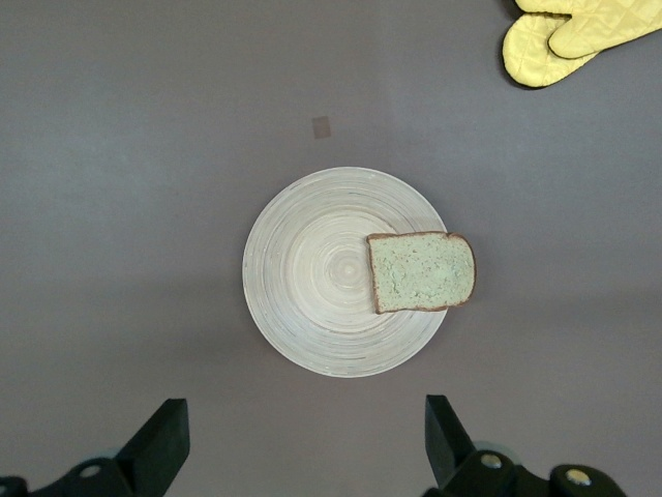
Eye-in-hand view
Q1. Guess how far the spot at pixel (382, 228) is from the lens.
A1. 58.0cm

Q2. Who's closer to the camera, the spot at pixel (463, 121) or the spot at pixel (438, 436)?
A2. The spot at pixel (438, 436)

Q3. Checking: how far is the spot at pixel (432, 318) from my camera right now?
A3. 57.1cm

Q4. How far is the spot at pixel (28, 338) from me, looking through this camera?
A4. 63.0cm

